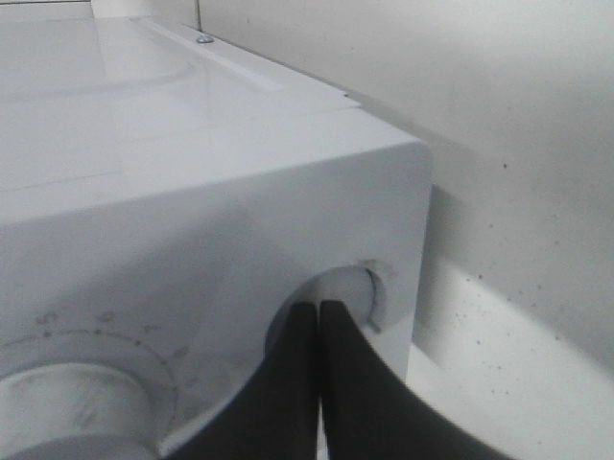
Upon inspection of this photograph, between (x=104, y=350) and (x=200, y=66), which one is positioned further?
(x=200, y=66)

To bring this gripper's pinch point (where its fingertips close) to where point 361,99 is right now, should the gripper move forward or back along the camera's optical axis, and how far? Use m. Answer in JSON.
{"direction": "forward", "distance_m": 0.045}

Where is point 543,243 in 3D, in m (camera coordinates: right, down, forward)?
(0.056, 0.007, 0.114)

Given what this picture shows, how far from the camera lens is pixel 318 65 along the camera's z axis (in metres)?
0.18

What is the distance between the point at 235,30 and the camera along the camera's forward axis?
24.4 centimetres

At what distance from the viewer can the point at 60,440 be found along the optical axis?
7.6 centimetres

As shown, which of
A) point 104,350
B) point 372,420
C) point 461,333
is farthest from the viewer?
point 461,333

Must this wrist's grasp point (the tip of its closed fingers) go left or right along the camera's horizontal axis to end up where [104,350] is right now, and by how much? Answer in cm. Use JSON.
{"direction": "left", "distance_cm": 3.8}

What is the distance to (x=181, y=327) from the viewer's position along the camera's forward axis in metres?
0.10

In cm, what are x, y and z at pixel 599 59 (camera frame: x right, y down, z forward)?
(5.7, -3.0, 9.4)

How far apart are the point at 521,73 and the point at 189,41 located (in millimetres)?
149

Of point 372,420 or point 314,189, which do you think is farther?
point 314,189

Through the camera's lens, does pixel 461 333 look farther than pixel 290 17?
No

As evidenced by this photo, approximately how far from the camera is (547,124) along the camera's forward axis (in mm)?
107

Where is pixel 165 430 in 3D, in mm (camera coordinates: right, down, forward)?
(-31, 48, 106)

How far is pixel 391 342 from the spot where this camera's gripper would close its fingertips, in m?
0.03

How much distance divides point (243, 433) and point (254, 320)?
40 mm

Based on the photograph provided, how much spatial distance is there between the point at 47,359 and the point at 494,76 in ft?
0.37

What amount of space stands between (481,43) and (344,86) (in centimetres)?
6.2

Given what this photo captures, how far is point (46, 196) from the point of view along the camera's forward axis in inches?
3.22

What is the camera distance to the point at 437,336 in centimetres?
15.5

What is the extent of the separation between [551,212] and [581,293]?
19 millimetres

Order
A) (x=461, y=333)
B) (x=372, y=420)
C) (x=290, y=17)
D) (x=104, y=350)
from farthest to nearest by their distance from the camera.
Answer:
(x=290, y=17), (x=461, y=333), (x=104, y=350), (x=372, y=420)

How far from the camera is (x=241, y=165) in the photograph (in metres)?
0.10

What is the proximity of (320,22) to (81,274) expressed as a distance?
130 mm

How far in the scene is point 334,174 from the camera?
10.1 cm

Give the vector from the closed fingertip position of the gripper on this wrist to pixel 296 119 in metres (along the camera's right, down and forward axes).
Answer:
(-0.003, -0.055, 0.000)
